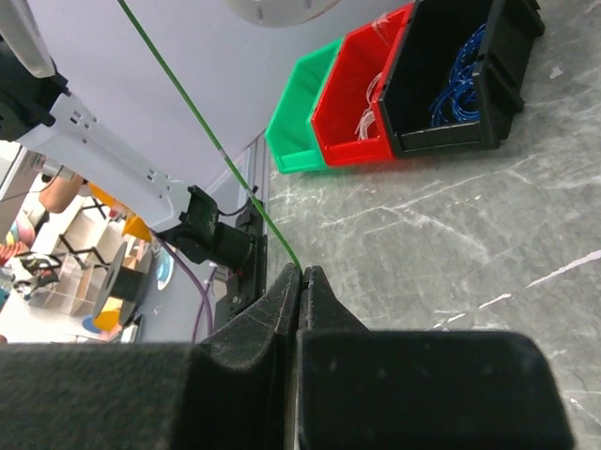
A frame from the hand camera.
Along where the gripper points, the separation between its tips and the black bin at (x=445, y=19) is 0.39 metres.
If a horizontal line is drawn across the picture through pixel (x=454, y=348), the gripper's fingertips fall above it.
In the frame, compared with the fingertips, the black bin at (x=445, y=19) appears higher.
